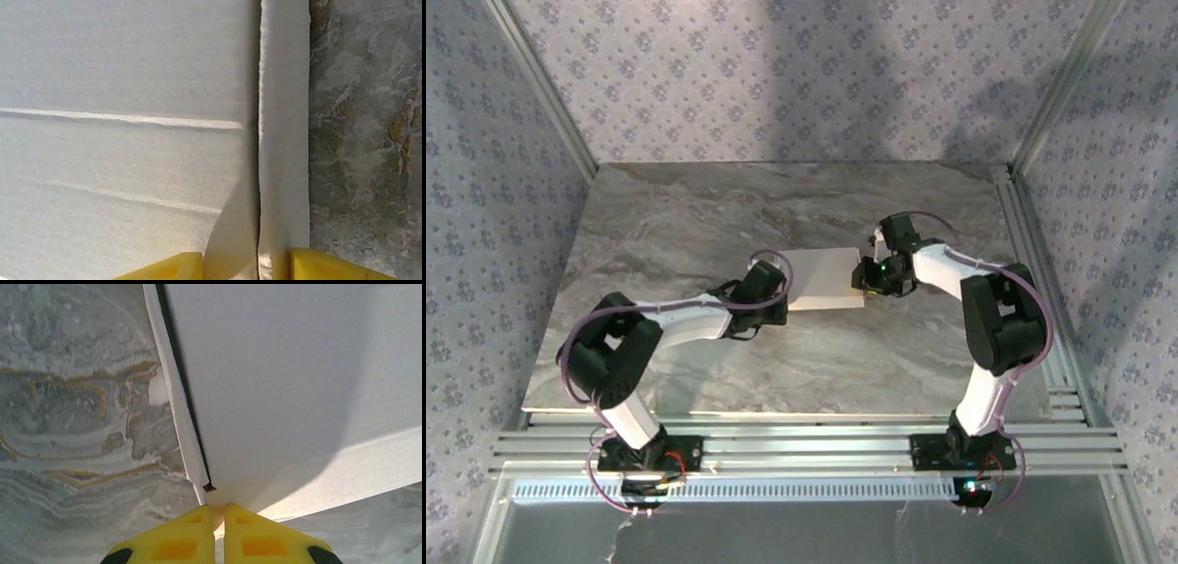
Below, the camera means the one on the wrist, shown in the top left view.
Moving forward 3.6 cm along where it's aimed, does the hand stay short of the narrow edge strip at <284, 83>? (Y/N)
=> N
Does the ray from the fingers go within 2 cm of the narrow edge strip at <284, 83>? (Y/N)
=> N
